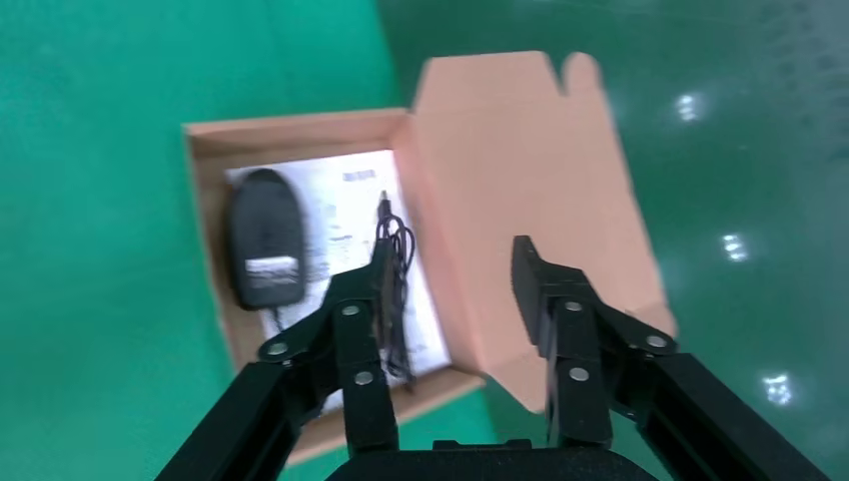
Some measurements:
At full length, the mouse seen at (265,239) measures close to 12 centimetres.
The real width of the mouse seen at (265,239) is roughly 5 centimetres.
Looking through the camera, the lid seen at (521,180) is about 42 centimetres away.
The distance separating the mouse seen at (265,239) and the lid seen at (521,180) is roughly 24 centimetres.
